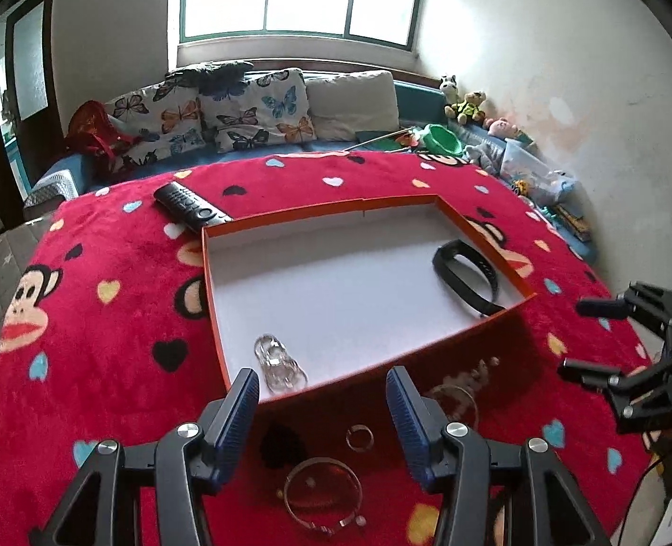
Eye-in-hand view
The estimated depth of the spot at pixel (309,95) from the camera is 146.2 cm.
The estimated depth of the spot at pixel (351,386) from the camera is 19.8 cm.
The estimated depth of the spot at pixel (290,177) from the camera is 42.2 cm.
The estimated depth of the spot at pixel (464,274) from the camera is 30.4 cm.
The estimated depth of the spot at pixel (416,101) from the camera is 174.4 cm.
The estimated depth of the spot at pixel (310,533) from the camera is 12.2 cm.
